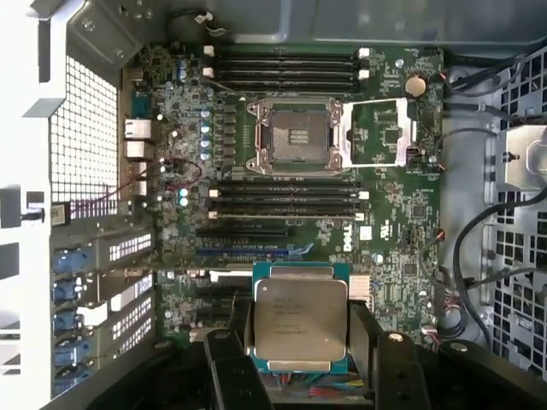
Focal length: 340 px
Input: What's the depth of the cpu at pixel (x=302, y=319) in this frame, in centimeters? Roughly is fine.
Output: approximately 16cm
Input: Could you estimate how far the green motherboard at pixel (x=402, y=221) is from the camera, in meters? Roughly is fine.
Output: approximately 0.34m
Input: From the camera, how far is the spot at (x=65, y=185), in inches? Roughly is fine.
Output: approximately 9in
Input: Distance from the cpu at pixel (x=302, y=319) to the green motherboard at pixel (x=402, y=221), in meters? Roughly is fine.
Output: approximately 0.22m
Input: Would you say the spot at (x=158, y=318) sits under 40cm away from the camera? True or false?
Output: true
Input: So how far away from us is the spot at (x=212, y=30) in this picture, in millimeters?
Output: approximately 308mm
